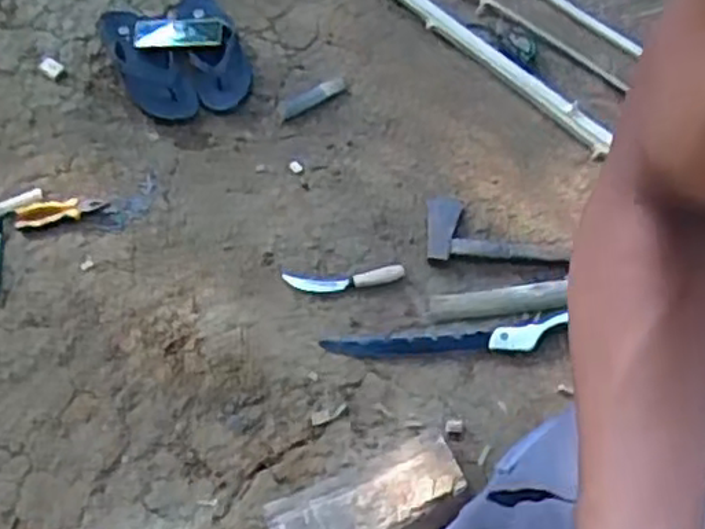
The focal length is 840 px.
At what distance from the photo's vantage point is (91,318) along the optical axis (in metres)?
1.471

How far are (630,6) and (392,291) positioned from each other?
86.4cm

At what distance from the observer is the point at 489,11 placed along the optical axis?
1714 mm

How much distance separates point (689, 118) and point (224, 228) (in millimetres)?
1252

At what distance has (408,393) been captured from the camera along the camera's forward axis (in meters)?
1.396

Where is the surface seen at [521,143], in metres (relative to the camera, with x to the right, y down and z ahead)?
(0.322, -0.231, 1.577)

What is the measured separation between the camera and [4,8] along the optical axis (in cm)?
178.5

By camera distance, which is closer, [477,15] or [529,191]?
[529,191]

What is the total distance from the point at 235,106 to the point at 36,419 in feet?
2.131

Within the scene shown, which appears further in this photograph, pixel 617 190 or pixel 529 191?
pixel 529 191

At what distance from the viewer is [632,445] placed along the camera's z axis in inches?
15.78

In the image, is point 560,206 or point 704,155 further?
point 560,206

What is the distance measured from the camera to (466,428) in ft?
4.480

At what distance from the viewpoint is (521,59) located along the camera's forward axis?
5.393ft

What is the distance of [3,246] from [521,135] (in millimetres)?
951

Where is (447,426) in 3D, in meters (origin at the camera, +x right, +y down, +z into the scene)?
(0.155, 0.261, 1.372)

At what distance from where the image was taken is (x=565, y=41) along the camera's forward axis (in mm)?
1693

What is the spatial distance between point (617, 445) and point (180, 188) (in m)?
1.279

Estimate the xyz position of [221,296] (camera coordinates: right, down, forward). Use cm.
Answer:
(-21.8, 5.2, 145.8)

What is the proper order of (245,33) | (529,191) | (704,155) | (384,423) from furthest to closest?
(245,33) → (529,191) → (384,423) → (704,155)

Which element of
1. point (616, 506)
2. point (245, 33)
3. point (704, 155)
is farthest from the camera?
point (245, 33)

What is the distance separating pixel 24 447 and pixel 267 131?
26.83 inches

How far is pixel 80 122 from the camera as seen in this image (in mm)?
1633
